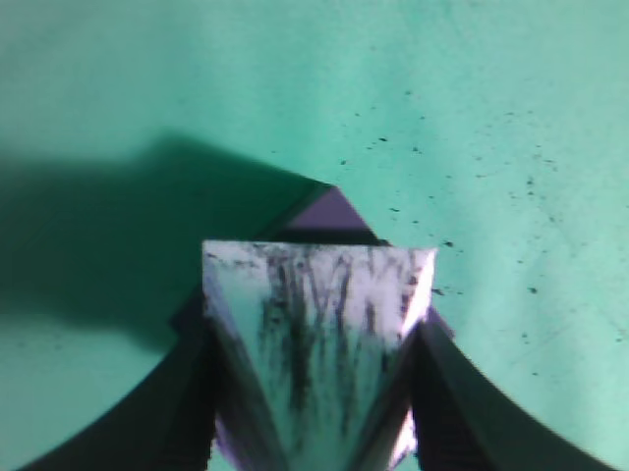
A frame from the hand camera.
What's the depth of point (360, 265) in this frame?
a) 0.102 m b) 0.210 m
a
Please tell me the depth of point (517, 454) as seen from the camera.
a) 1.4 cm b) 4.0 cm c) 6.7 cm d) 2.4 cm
c
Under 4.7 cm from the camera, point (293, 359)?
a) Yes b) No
b
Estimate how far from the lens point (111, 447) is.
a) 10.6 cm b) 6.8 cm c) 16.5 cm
b
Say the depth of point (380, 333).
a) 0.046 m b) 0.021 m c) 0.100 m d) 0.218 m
c
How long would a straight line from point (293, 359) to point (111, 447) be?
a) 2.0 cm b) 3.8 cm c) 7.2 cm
b
